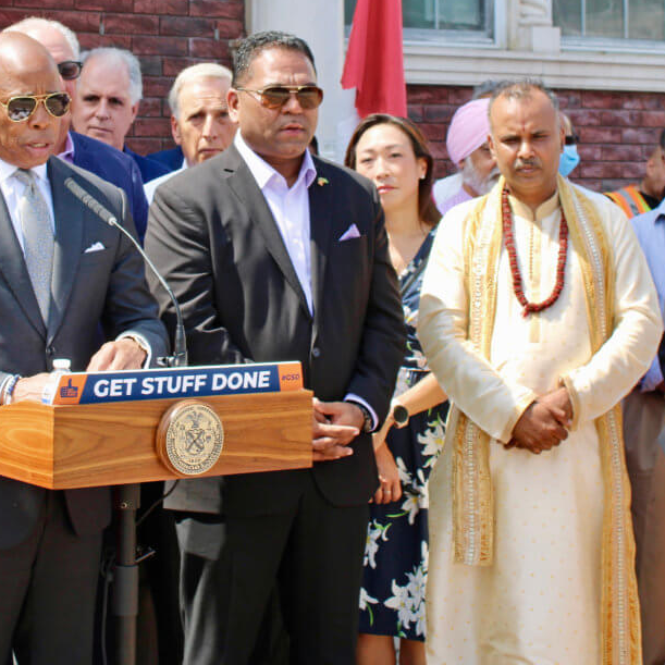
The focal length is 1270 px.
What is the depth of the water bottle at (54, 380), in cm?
257.6
